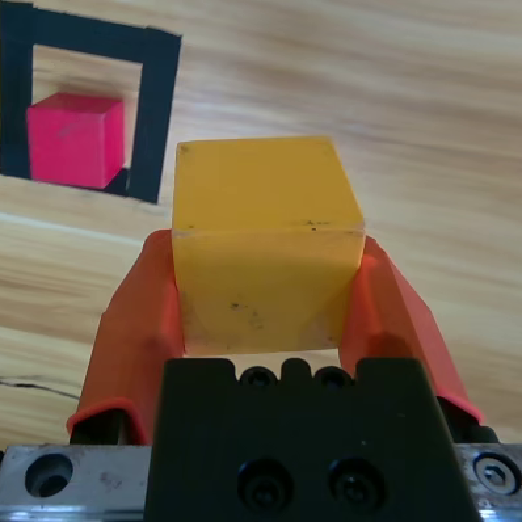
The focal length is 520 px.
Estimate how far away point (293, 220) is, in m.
0.11
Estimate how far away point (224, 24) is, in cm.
27.4
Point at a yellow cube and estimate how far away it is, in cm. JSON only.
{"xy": [268, 217], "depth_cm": 11.3}
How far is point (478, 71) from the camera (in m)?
0.28
